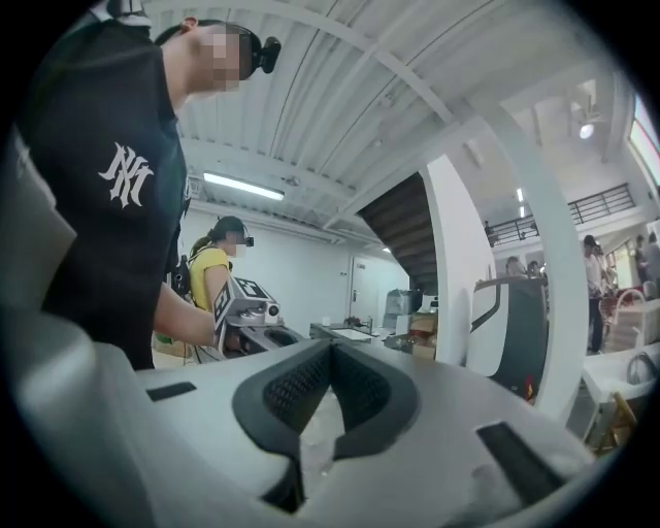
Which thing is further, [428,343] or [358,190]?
[358,190]

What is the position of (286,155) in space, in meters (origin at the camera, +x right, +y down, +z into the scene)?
(-0.571, -1.356, 1.757)

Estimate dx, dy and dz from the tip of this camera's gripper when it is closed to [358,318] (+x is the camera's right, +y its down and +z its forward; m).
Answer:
(0.757, 1.512, 3.847)

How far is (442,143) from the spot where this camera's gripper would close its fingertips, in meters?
1.885

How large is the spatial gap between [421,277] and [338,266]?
1975 mm

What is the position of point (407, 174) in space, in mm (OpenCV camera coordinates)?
(930, -1015, 1612)

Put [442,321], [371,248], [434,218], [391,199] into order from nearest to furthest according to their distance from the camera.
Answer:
[442,321] < [434,218] < [391,199] < [371,248]

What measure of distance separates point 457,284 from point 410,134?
5.278ft

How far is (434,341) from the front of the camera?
134.9 centimetres

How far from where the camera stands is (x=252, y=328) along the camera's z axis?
0.616 ft

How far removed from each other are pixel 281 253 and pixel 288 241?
320 mm

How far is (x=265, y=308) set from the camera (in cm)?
23.0

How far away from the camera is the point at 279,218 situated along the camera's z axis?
3403 millimetres

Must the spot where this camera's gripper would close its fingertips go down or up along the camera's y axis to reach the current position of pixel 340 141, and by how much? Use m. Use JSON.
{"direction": "up", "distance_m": 1.408}

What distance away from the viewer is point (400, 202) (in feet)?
7.144

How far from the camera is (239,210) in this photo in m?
2.806

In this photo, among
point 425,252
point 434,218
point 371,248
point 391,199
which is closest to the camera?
point 434,218

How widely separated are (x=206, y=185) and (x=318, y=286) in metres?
3.158

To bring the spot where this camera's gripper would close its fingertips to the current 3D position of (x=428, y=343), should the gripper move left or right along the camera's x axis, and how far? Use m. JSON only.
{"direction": "right", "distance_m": 1.061}

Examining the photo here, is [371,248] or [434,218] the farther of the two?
[371,248]

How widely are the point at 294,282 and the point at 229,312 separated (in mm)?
3296

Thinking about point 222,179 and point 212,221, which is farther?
point 212,221

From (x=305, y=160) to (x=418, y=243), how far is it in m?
2.247

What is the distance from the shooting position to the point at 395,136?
1.362 m

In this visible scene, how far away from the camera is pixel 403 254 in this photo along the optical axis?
9.416 feet

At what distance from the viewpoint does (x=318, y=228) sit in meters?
3.567

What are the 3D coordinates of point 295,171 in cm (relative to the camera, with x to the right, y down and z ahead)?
(-47.5, -120.3, 193.6)
